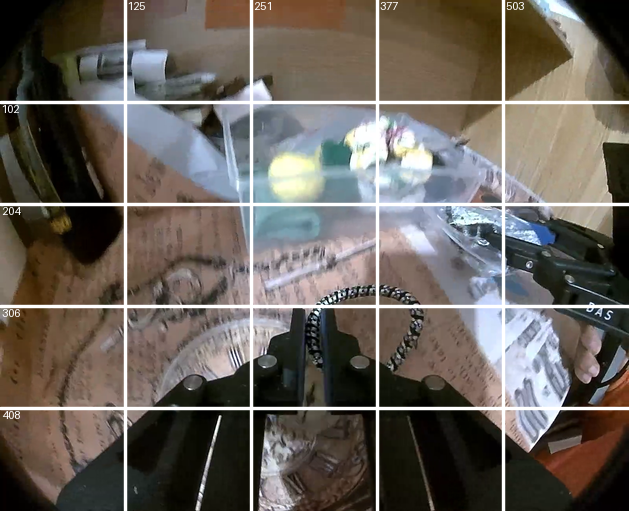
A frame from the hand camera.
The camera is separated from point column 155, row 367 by 0.11 m.
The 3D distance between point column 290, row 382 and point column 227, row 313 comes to 0.09 m.
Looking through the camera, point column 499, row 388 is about 0.12 m away.
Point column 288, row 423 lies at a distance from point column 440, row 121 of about 0.55 m.
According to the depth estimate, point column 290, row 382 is 0.07 m from the camera.
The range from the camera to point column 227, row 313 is 0.15 m.
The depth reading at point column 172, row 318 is 0.14 m.
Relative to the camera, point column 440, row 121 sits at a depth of 0.40 m.
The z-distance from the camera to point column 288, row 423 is 0.10 m.
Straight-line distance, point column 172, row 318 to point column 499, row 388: 0.24 m.
